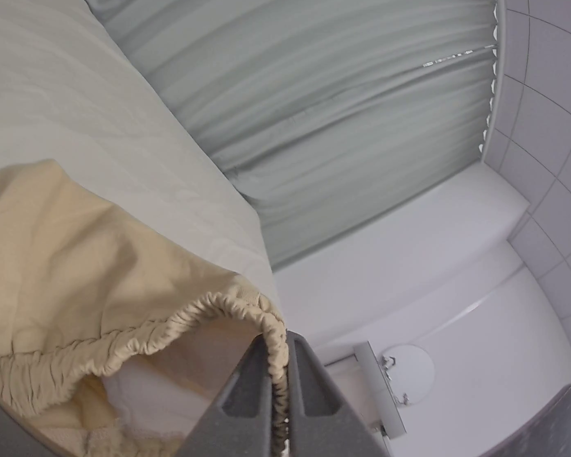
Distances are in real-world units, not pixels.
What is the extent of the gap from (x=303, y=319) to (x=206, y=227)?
152.1 centimetres

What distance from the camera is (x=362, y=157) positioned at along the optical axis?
1507 millimetres

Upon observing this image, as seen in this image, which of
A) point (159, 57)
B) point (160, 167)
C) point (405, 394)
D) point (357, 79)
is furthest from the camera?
point (405, 394)

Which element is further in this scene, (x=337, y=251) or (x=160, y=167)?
(x=337, y=251)

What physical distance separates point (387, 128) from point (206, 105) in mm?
1224

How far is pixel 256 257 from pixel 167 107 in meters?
0.95

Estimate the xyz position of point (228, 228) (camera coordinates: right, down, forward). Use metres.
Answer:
(-0.272, 0.001, 0.995)

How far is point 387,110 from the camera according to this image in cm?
125.5

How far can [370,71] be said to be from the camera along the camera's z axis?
1.07m

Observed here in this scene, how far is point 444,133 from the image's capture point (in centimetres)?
151.2

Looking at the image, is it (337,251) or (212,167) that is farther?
(337,251)

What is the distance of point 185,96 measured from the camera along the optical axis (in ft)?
3.10

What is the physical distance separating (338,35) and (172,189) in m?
1.15

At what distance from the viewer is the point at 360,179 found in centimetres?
167.1

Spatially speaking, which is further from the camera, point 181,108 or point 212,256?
point 181,108

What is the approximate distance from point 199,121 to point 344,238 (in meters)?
1.68

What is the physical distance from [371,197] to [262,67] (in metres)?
1.41

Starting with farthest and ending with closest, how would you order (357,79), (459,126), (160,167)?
(459,126)
(357,79)
(160,167)

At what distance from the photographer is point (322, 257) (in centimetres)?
212.4

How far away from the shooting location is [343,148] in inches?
55.63

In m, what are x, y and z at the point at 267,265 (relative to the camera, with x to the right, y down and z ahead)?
(-0.110, 0.236, 1.323)

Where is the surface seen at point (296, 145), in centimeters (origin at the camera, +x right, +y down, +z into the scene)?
(7.3, -54.5, 133.4)

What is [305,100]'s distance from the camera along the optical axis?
1138mm
